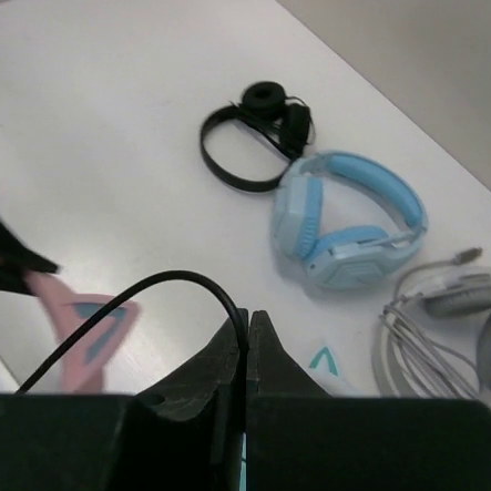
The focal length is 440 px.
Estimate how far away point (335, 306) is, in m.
0.569
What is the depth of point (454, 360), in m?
0.569
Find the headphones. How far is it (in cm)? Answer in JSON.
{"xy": [351, 257], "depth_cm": 50.2}
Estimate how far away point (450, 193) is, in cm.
68.9
